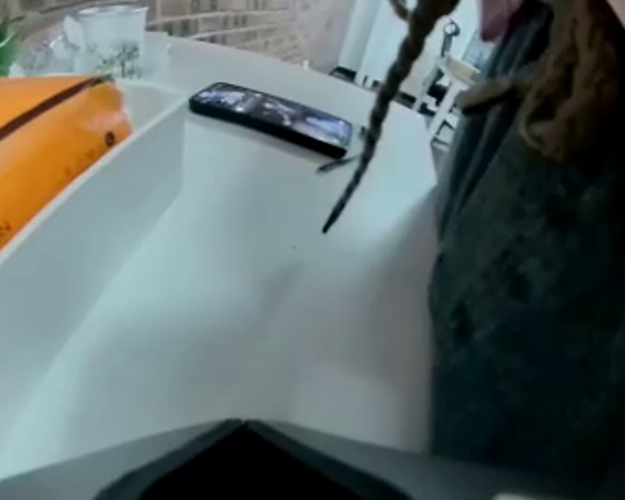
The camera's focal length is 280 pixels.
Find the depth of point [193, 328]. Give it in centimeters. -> Roughly 11.9 cm.
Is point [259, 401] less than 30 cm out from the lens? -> Yes.
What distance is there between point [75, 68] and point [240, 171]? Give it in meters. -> Roughly 0.263 m.
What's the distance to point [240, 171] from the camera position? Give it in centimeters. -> Roughly 21.0 cm.
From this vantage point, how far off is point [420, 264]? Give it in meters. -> Roughly 0.211 m.
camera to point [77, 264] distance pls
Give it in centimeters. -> Roughly 8.5 cm.
